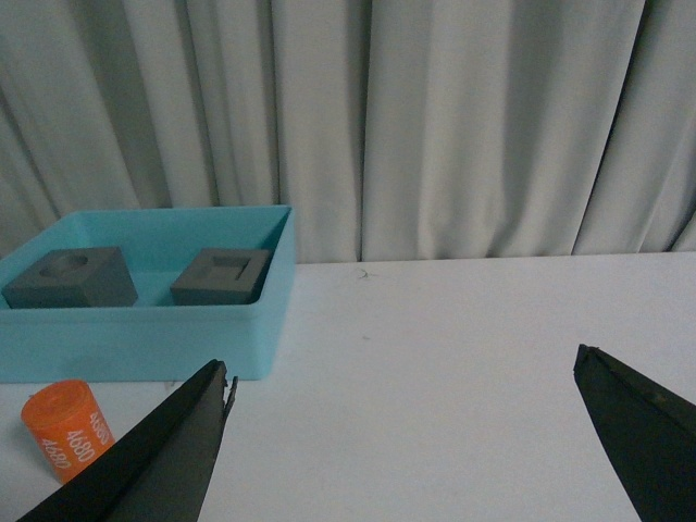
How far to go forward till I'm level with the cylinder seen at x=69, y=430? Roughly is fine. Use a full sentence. The fingertips would come level with the cylinder seen at x=69, y=430 after a forward move of 14 centimeters.
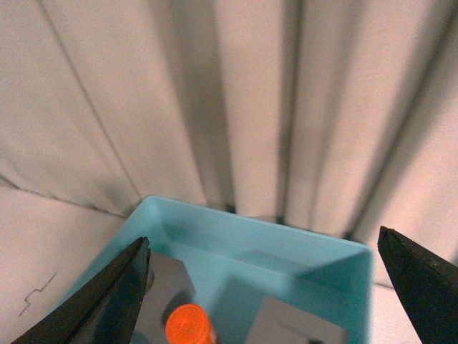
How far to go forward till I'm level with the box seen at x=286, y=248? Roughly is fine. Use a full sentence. The fingertips would come level with the box seen at x=286, y=248 after a forward move of 19 centimeters.
